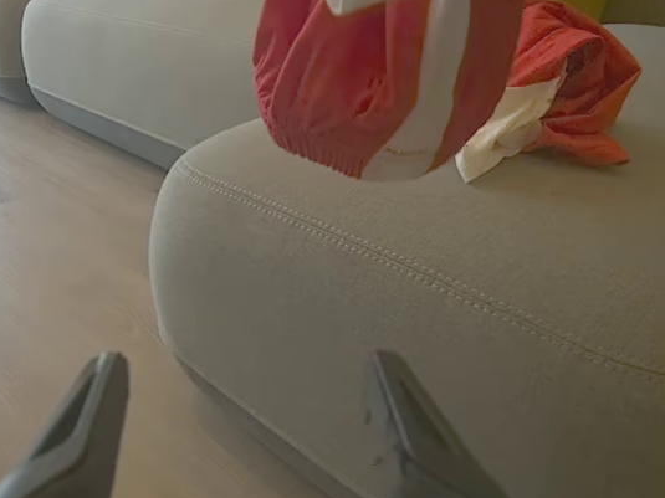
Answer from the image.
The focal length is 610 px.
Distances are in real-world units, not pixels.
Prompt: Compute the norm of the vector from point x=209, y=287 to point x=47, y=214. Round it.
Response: About 31 inches

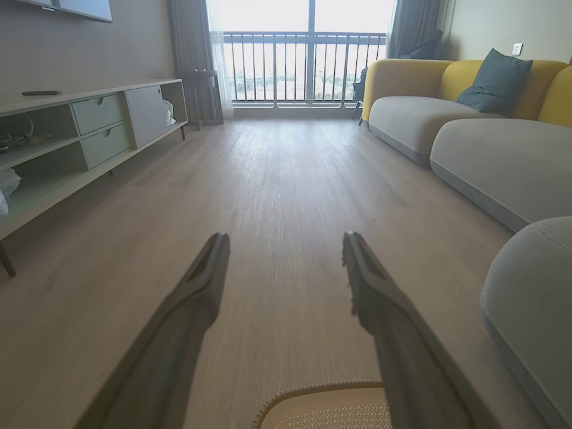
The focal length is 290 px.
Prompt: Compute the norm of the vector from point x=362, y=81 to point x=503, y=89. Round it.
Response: About 67 inches

